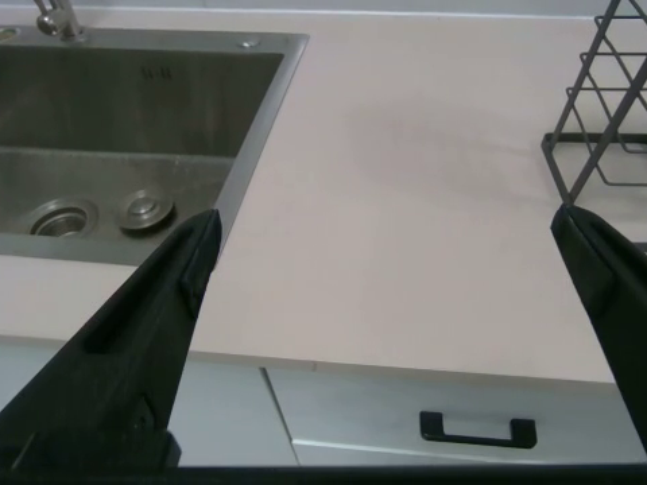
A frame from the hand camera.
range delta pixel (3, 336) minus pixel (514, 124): -13.8 cm
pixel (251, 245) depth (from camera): 36.6 cm
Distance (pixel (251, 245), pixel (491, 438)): 26.8 cm
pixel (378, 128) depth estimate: 46.8 cm
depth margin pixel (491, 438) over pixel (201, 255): 26.3 cm
